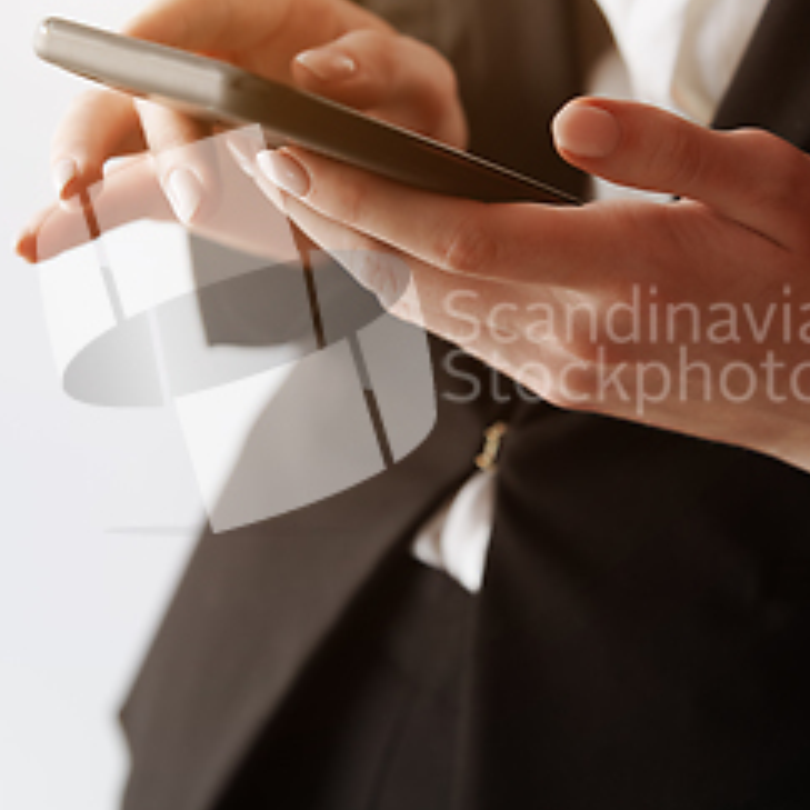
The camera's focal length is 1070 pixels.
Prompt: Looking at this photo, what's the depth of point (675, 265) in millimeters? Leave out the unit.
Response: 306

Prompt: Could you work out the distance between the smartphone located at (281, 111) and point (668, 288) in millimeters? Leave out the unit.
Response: 136

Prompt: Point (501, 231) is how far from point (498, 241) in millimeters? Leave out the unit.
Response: 3

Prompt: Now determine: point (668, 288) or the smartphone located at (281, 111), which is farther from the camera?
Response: point (668, 288)

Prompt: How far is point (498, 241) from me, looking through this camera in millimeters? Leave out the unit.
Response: 272

